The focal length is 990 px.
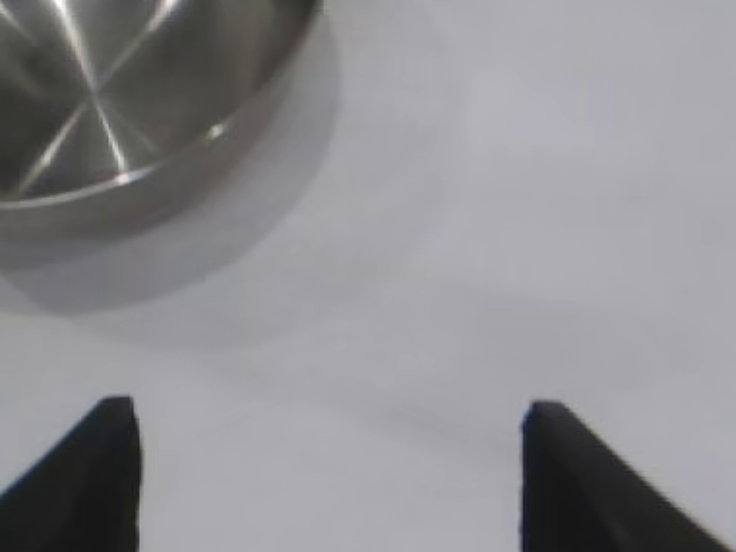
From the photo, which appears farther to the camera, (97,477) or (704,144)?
(704,144)

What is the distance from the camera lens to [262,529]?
1.045ft

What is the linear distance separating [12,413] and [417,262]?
0.149 m

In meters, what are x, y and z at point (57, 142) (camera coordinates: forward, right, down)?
(0.385, -0.122, -0.052)

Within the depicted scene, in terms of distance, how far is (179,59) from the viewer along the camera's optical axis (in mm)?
395

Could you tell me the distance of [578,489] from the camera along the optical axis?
0.332ft

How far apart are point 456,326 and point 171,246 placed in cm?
10.9

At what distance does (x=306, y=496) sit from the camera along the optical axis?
1.059ft

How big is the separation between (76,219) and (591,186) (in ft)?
0.620

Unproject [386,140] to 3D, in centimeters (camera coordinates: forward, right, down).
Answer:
(38.7, 0.7, -5.3)

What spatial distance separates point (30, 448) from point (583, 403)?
0.604 ft

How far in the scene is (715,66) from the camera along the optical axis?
401 millimetres

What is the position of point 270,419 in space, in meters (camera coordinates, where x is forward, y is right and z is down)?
(0.335, -0.033, 0.048)

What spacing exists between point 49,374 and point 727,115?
10.70 inches

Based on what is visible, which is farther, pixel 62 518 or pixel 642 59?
pixel 642 59

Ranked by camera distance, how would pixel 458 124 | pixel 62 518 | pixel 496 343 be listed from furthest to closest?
1. pixel 458 124
2. pixel 496 343
3. pixel 62 518

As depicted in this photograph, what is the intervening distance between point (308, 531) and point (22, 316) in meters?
0.128

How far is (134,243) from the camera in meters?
0.367

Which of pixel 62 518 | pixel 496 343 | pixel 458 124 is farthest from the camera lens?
pixel 458 124

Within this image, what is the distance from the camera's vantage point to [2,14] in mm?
394

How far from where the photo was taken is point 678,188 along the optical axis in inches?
14.77

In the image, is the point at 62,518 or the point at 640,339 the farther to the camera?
the point at 640,339

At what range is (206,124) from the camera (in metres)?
0.382
